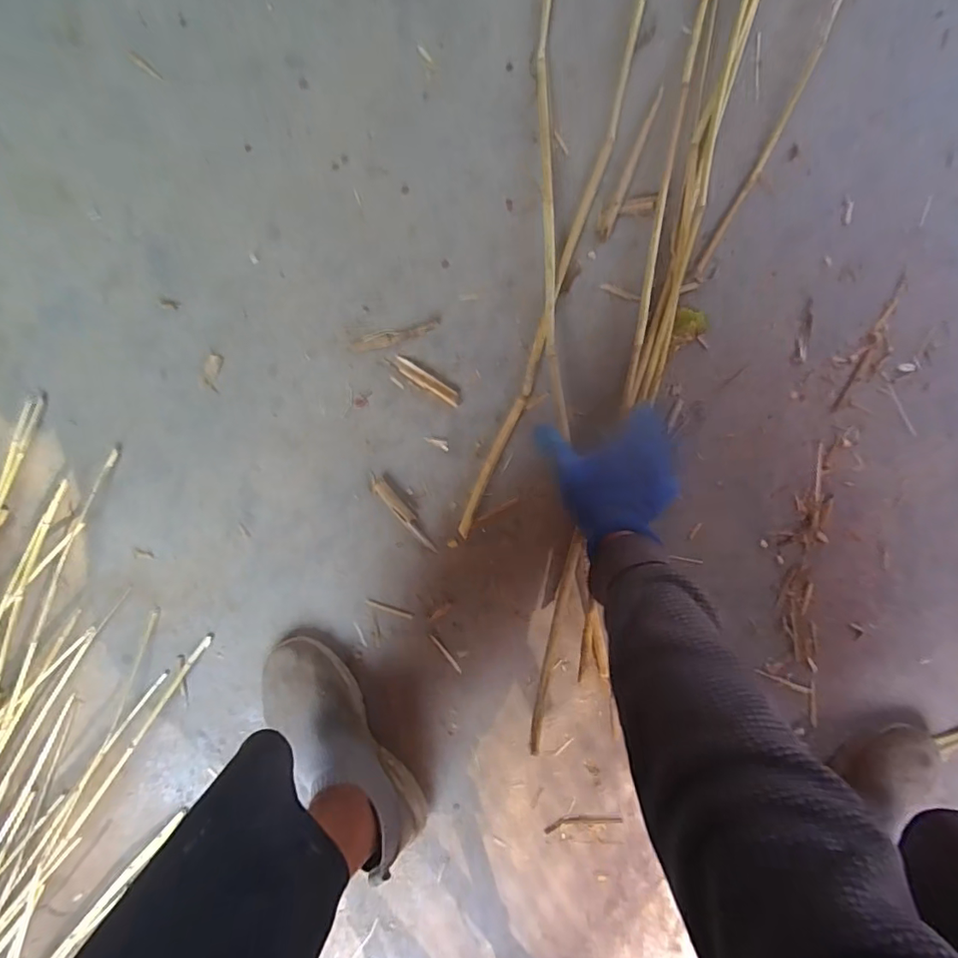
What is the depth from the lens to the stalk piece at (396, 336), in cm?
58.5
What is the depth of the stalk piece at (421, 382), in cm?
59.6
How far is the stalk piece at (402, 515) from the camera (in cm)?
59.9
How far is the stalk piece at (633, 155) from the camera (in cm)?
57.3
